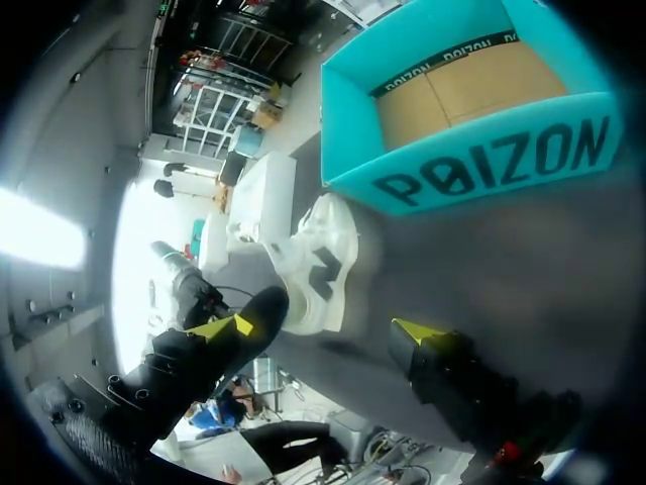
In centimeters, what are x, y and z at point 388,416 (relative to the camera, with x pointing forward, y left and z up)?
(27.7, -13.0, -31.1)

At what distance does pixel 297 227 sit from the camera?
0.588 meters

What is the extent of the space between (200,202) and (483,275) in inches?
199.43

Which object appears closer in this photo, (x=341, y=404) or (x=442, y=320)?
(x=442, y=320)

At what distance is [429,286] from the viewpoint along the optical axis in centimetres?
27.6

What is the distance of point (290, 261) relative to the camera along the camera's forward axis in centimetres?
35.9

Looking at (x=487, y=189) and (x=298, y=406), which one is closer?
(x=487, y=189)

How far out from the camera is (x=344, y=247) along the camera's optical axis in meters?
0.389

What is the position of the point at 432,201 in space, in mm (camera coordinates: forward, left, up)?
(258, -160, 60)

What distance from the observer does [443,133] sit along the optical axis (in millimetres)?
129

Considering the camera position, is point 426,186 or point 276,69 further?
point 276,69

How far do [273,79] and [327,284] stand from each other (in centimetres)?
367.6

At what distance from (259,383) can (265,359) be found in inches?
11.72

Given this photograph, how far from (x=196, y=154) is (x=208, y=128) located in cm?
124.0

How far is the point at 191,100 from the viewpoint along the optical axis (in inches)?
120.52

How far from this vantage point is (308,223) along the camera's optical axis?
40.1cm

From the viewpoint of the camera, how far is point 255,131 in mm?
3354

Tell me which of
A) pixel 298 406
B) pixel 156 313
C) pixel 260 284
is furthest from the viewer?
pixel 298 406

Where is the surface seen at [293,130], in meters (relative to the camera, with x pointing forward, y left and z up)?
(2.498, 0.301, 1.490)

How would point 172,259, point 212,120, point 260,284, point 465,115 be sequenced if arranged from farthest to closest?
1. point 212,120
2. point 260,284
3. point 172,259
4. point 465,115

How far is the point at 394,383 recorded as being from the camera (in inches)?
11.35

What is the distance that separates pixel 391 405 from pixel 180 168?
529.1 centimetres

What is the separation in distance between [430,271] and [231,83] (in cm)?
341.8
